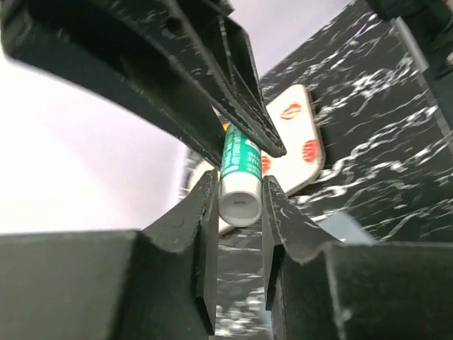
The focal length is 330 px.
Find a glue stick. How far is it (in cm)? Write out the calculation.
Position in the image: (240, 187)
Endpoints: (220, 175), (261, 175)
Size in pixels = 261 - 220 = 41 px
Real size ≈ 1.7 cm
Distance from the camera = focal length * real size / size in pixels = 330 * 1.7 / 41 = 13.7 cm
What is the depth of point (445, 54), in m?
0.485
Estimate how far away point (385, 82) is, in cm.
56.6
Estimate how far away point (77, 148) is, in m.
0.848
